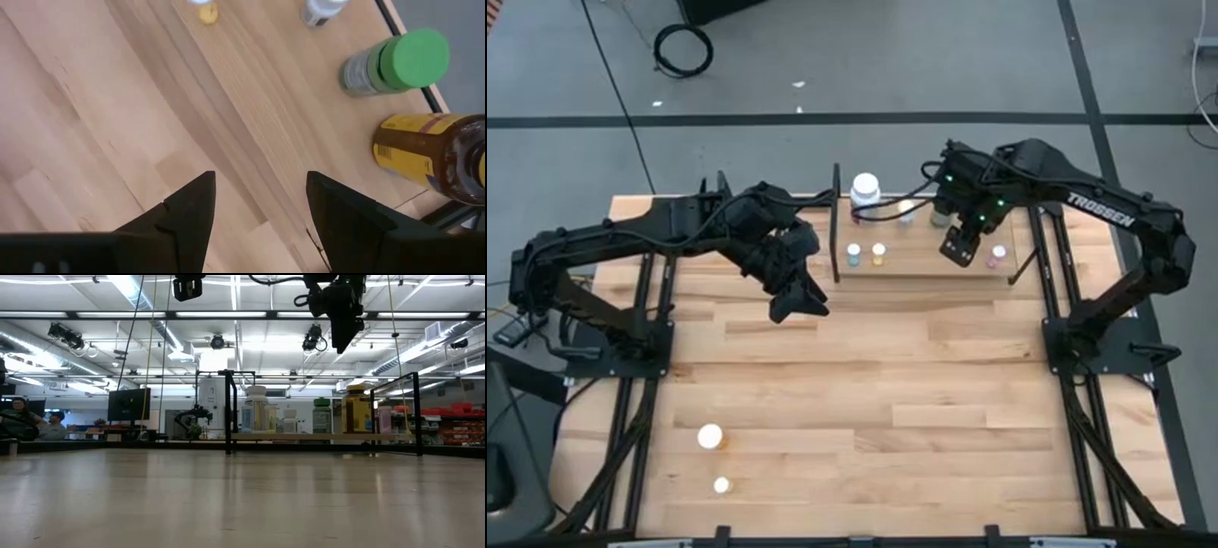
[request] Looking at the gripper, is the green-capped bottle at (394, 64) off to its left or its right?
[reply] Right
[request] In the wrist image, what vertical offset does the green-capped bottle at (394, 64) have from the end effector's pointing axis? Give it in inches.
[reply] Up: 1.7 inches
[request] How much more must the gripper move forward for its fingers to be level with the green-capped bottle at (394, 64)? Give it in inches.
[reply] 4.0 inches
